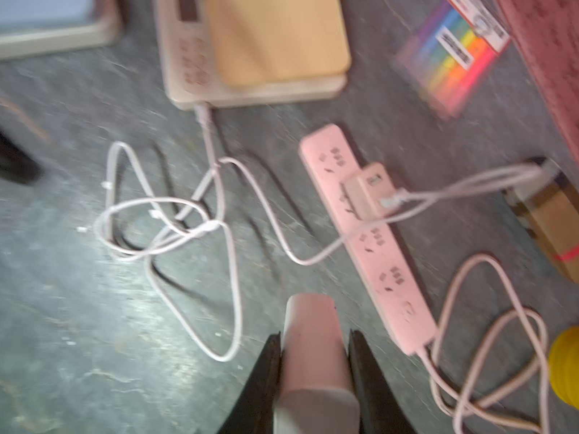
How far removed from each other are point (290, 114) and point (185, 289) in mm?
198

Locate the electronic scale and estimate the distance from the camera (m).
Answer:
[258,50], 0.226 m

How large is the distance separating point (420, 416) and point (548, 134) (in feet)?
1.223

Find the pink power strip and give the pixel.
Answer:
(371, 226)

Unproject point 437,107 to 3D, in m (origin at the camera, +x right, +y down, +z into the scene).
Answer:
(0.175, -0.120, 0.272)

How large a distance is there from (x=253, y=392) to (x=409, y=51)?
32.9 cm

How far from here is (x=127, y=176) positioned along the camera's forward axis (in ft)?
0.800

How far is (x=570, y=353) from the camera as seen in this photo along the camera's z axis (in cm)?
27.2

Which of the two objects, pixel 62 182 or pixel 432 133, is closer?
pixel 62 182

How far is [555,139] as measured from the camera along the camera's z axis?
298 millimetres

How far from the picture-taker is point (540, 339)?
0.948 feet

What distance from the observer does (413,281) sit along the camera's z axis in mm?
244

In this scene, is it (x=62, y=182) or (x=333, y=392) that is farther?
(x=62, y=182)

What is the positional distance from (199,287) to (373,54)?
305 mm

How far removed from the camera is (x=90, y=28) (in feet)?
0.736

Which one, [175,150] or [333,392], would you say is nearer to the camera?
[333,392]

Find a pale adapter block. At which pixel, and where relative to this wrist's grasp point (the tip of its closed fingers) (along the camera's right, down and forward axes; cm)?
[318, 360], offset (0.2, -0.5, -1.6)

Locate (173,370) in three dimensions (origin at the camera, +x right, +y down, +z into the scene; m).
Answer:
(-0.110, 0.136, 0.245)

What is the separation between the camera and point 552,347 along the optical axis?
290mm

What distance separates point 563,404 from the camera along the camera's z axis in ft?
0.955
